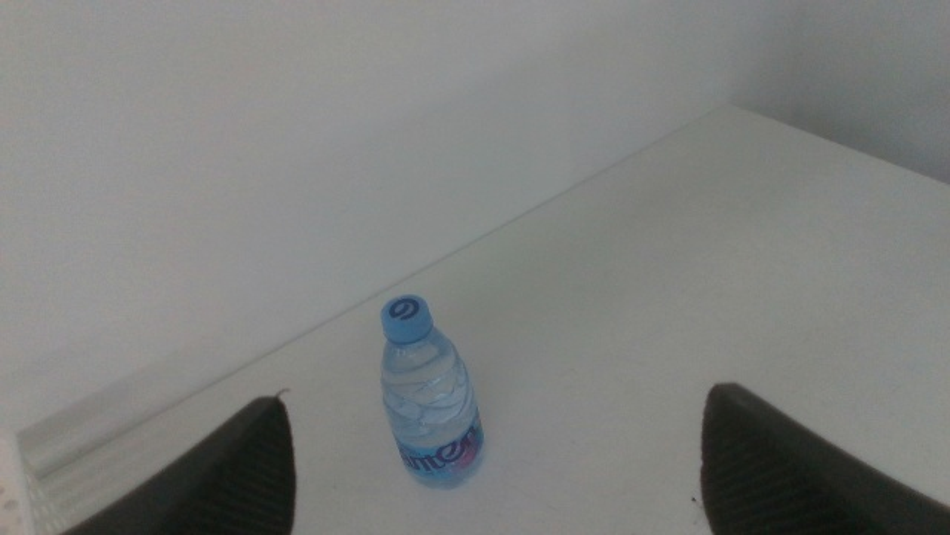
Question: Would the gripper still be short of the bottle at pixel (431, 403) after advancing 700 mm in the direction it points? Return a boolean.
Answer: false

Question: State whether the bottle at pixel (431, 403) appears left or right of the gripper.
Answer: left

